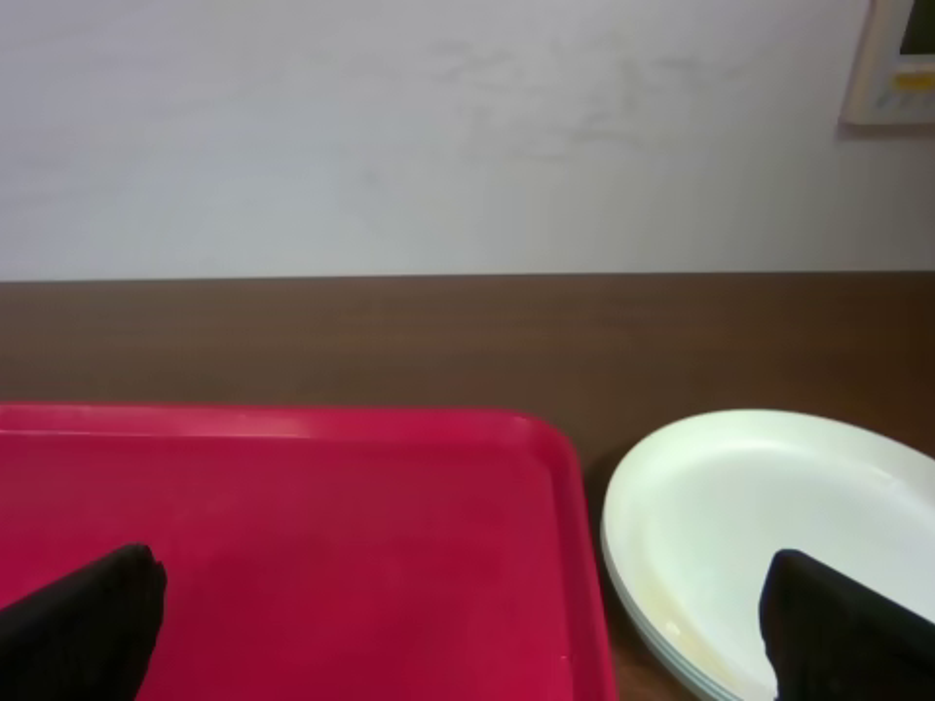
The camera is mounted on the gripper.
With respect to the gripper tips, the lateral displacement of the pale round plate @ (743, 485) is 15.2 centimeters right.
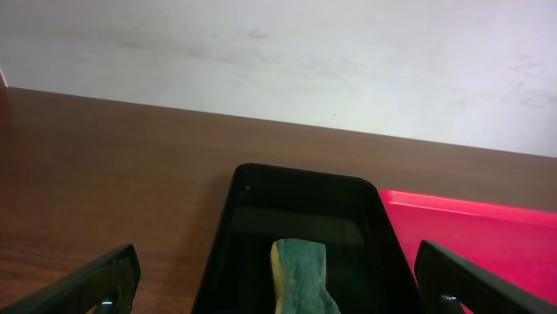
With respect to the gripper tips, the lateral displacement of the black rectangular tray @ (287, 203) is 1.1 centimeters right.
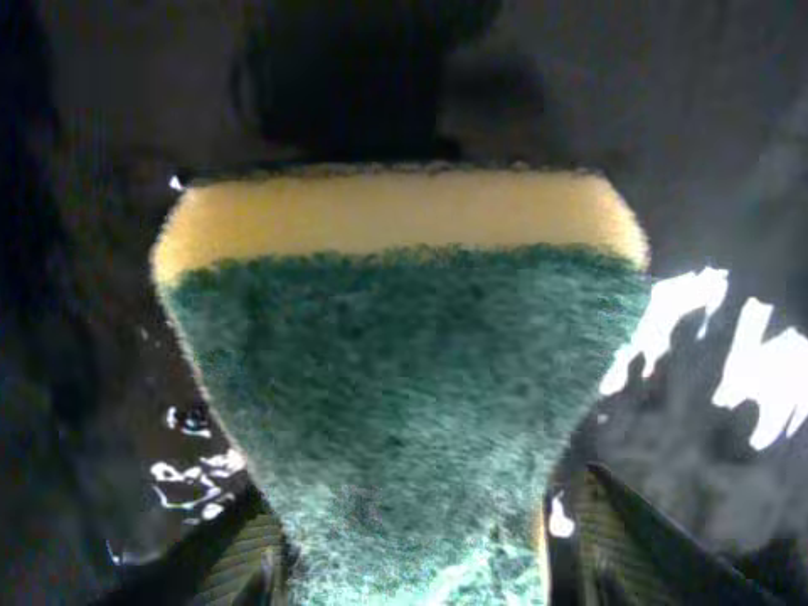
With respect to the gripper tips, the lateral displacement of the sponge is 0.2 centimeters left.
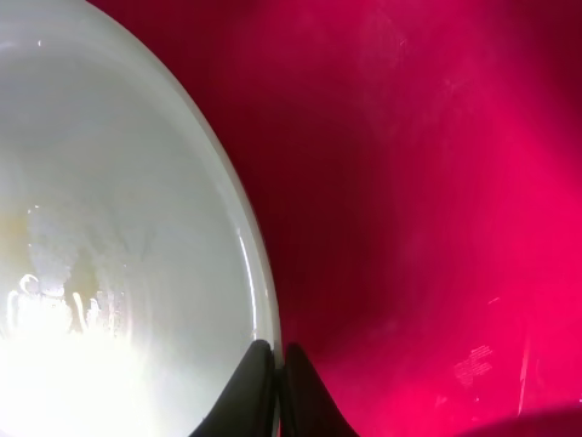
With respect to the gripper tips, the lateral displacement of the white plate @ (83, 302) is 6.4 centimeters left.
